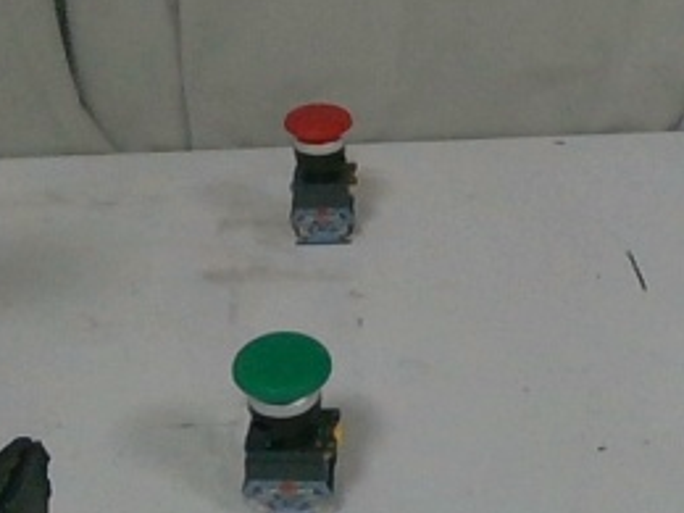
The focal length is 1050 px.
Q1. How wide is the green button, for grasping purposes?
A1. Looks like 1.5 inches.

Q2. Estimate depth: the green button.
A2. 15.7 inches from the camera.

